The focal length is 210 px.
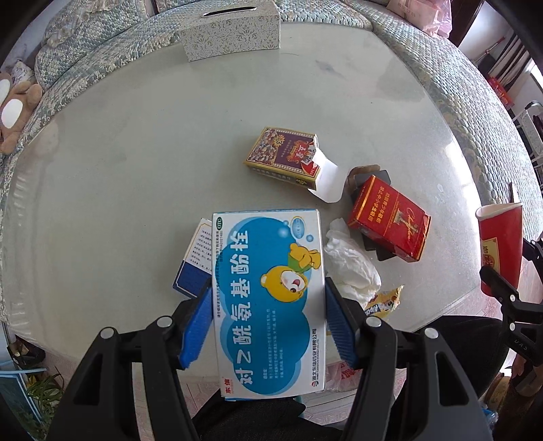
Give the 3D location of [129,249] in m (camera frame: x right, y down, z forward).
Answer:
(-0.184, 0.028, 0.231)

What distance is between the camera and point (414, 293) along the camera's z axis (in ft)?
0.702

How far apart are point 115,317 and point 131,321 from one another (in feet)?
0.104

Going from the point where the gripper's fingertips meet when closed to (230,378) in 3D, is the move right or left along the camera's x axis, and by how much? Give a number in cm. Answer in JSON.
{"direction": "left", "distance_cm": 2.1}

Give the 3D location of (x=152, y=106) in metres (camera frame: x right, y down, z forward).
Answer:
(-0.203, -0.214, 0.277)

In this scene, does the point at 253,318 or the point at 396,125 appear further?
the point at 396,125

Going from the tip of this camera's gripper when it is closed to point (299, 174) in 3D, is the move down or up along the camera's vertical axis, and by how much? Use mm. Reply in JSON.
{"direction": "up", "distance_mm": 89}

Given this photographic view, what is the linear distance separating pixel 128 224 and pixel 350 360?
28.8 cm

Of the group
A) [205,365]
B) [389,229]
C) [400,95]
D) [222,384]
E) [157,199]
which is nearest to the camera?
[222,384]

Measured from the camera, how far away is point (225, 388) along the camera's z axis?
0.294ft

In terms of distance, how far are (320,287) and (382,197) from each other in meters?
0.132

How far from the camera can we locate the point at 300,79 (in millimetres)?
278

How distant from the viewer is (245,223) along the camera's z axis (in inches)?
4.50

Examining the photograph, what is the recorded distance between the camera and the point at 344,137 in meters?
0.254

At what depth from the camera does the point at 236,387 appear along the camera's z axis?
90mm

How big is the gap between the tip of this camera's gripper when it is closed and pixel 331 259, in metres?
0.081

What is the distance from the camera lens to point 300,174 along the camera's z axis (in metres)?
0.201

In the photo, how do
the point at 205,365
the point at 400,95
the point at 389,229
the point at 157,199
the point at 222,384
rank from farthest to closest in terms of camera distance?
1. the point at 400,95
2. the point at 157,199
3. the point at 205,365
4. the point at 389,229
5. the point at 222,384

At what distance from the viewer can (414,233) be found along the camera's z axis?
177mm

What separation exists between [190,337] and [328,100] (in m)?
0.335

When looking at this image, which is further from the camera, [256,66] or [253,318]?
[256,66]

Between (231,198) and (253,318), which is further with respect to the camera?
(231,198)

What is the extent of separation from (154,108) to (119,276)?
0.277 meters

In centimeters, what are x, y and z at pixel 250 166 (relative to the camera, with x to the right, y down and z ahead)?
(-2.0, -7.0, 22.9)

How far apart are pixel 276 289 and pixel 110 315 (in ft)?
0.887

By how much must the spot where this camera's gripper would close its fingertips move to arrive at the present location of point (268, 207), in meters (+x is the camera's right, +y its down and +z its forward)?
(0.000, -0.059, 0.107)

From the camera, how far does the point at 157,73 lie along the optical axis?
0.298m
